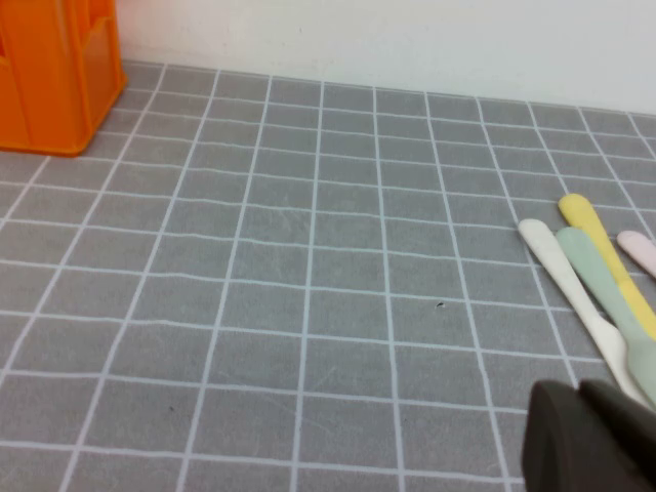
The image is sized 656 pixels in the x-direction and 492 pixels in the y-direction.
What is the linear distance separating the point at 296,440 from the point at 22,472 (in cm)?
12.3

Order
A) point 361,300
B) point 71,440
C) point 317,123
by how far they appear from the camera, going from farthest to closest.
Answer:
point 317,123
point 361,300
point 71,440

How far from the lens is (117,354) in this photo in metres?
0.33

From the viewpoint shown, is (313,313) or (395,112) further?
(395,112)

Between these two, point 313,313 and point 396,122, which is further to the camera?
point 396,122

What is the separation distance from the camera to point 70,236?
1.298 ft

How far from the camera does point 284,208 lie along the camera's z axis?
437 mm

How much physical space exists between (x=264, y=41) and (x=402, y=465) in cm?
41.4

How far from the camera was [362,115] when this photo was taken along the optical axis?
1.811ft

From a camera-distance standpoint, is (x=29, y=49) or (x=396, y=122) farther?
(x=396, y=122)

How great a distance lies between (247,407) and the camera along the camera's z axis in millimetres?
313

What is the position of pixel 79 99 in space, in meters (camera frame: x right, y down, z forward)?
(-0.173, -0.112, 0.441)

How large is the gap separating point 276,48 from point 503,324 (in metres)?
0.34

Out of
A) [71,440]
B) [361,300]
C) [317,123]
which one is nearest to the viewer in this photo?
[71,440]

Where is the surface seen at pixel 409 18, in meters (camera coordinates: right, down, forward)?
(0.073, -0.212, 0.551)

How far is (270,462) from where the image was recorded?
29.2cm

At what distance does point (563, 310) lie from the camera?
1.264 feet

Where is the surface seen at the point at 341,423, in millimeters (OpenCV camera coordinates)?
(8, 82, 311)

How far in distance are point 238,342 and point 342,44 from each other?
33.7 cm

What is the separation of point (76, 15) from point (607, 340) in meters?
0.39

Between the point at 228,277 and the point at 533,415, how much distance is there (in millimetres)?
285

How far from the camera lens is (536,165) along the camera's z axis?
1.686 ft

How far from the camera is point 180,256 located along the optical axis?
0.39 metres
